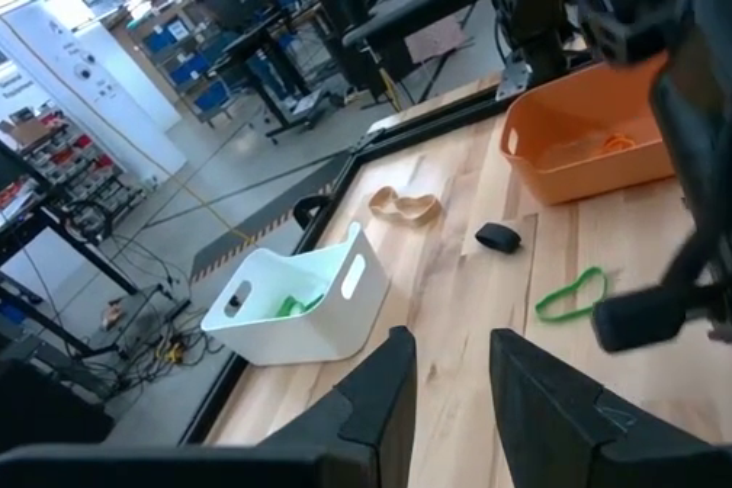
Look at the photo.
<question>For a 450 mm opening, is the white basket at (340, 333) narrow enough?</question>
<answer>Yes</answer>
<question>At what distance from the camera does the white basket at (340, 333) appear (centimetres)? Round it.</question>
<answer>48 cm</answer>
